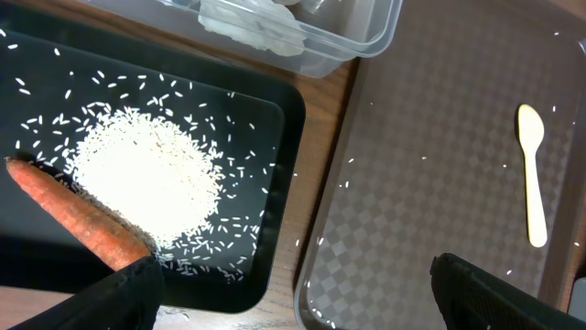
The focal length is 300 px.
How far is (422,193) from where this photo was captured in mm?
308

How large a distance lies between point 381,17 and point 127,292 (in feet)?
0.675

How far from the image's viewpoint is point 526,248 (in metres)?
0.335

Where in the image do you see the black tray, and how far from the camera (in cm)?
(276, 120), 27.6 cm

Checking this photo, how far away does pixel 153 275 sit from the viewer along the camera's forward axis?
8.9 centimetres

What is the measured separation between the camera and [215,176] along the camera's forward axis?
10.35 inches

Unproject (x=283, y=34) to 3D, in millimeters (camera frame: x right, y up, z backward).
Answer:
(-8, 89, -202)

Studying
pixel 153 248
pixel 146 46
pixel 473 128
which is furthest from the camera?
pixel 473 128

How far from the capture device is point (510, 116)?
332mm

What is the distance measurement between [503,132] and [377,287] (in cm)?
22.1

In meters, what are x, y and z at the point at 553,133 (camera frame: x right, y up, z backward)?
(0.302, 0.038, -0.344)

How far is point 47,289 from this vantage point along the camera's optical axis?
0.695 feet

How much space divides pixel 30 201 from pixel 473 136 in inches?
16.43

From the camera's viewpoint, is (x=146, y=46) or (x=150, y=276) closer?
(x=150, y=276)

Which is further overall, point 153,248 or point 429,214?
point 429,214

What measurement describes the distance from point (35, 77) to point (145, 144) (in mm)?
97

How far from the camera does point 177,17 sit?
0.226 m

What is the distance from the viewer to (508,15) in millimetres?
332
